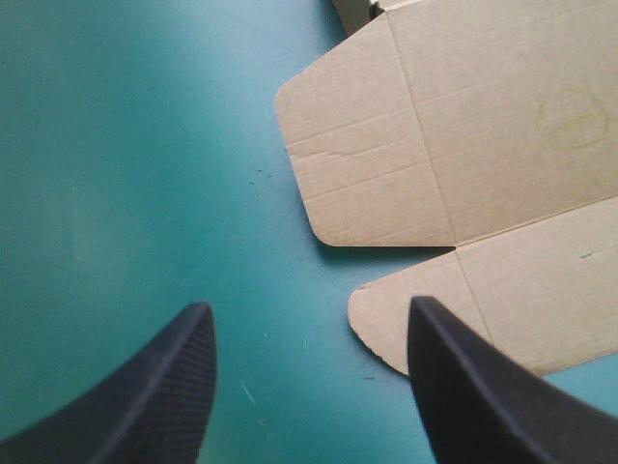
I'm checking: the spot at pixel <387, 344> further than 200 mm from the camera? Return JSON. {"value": true}
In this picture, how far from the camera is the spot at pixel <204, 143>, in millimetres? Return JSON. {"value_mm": 432}
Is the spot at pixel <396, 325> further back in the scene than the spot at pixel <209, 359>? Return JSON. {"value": true}
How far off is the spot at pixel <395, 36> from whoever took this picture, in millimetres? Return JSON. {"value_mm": 343}
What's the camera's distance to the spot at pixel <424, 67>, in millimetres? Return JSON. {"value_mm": 342}
